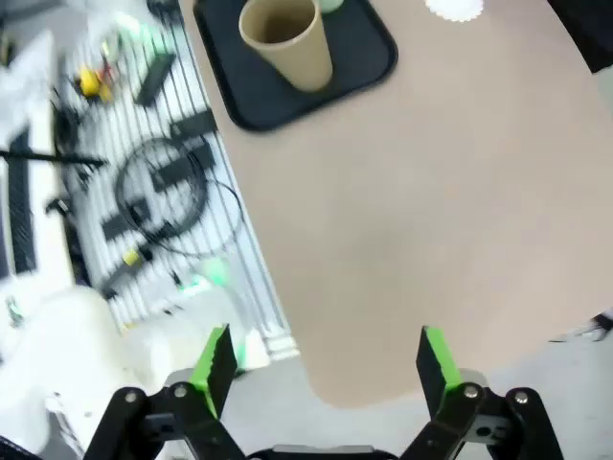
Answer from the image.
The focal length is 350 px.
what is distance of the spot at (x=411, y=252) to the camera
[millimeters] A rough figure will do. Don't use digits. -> four hundred forty-nine millimetres
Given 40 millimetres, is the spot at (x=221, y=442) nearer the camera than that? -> no
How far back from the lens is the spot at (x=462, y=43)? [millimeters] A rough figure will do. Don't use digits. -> four hundred nine millimetres
